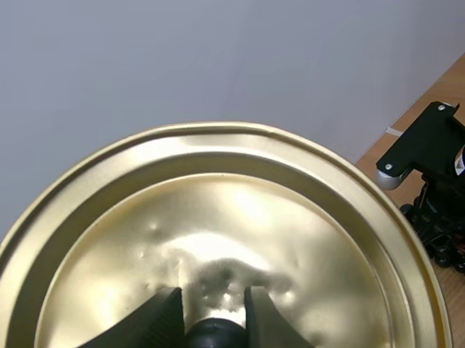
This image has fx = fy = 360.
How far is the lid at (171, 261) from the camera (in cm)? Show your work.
Actual span ≈ 16.0 cm
Endpoints: (1, 246), (438, 286)
Span in the image = √((438 − 1)² + (286 − 246)²) = 439 px
Depth = focal length × actual span ÷ span in the image = 360 × 16.0 ÷ 439 = 13.1 cm
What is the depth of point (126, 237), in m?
0.140
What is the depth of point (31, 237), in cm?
13.3
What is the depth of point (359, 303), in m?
0.136
